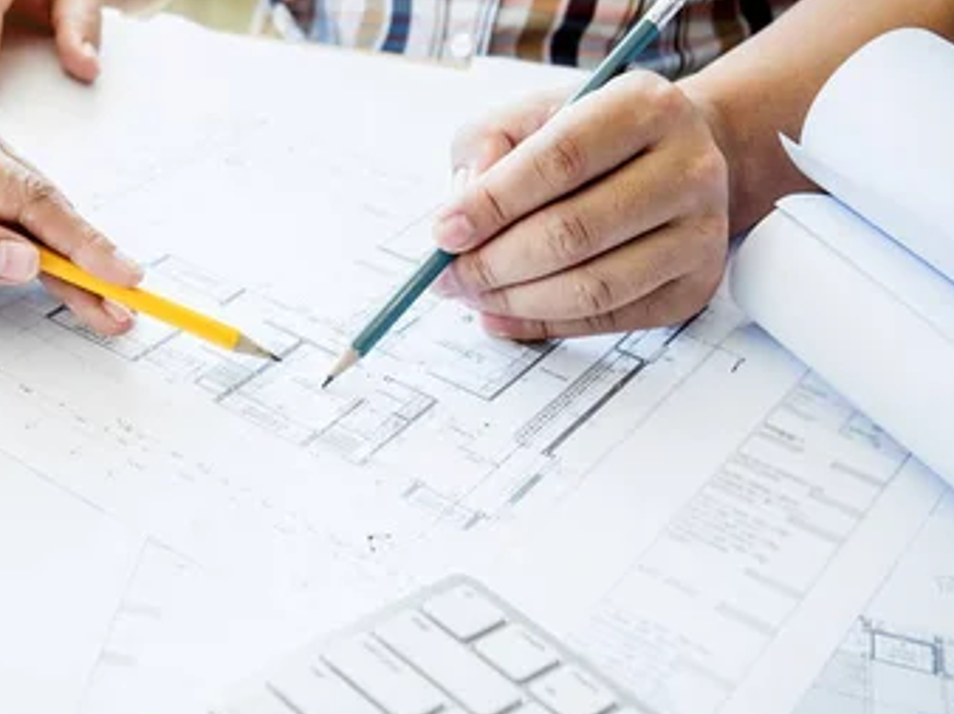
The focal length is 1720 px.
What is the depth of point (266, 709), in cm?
39.7
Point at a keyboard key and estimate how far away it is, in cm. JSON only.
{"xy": [450, 664], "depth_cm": 41.0}
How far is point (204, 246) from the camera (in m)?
0.577
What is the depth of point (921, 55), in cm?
51.5
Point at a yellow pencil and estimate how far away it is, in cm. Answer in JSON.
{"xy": [49, 258], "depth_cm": 52.9}
